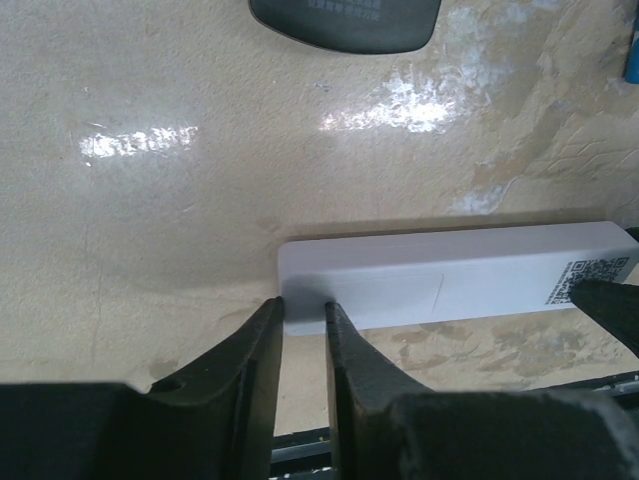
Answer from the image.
Q: How far back from the surface at (61, 44) is the surface at (334, 182) along the optical axis in metres? Roughly is fine. Answer in JSON.
A: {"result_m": 0.04}
Q: Estimate how far the surface at (616, 297) lies from the surface at (394, 378) in the physical scene. Use metres. Roughly is fine. Answer in JSON.
A: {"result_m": 0.12}
Q: Along the viewing direction, how far away is the surface at (468, 335) in metres? Roughly is fine. Answer in JSON.
A: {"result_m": 0.20}
Q: The surface at (464, 71) or the surface at (394, 378): which one is farther away from the camera? Answer in JSON.
A: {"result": "surface at (464, 71)"}
Q: Which is the more distant of the surface at (238, 374) and the surface at (616, 297)? Answer in JSON.
A: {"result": "surface at (616, 297)"}
